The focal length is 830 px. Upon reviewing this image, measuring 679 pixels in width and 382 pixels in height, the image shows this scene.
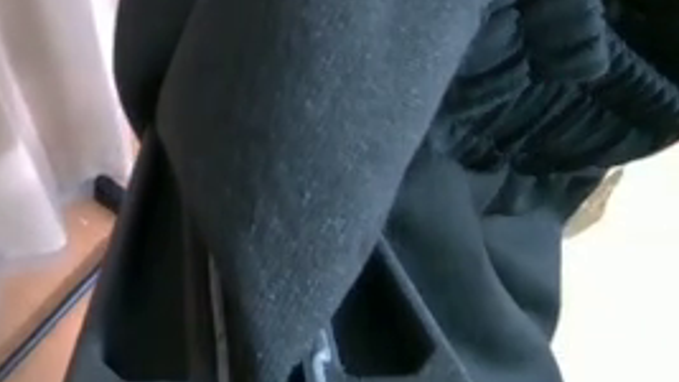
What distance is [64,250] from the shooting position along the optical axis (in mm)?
1396

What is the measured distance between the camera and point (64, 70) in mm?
1139

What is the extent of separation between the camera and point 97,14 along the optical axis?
1.08 metres

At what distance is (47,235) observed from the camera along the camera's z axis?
1327 millimetres

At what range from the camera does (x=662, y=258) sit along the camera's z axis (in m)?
1.54

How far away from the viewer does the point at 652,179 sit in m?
1.61

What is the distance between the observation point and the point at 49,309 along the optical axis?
133.6 cm

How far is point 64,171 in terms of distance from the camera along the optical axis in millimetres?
1376
